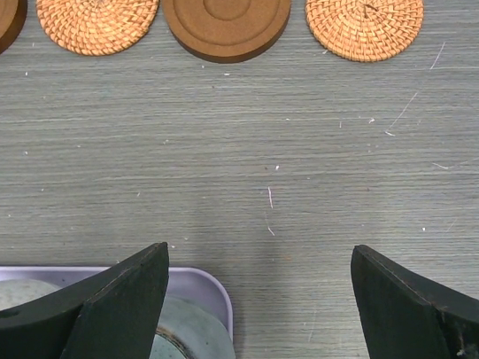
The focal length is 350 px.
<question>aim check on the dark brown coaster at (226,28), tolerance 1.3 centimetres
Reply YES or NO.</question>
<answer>NO</answer>
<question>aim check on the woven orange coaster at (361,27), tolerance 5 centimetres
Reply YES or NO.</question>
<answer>NO</answer>
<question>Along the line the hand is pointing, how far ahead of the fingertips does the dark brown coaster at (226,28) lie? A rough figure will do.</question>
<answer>22 centimetres</answer>
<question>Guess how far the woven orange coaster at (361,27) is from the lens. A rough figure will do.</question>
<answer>29 centimetres</answer>
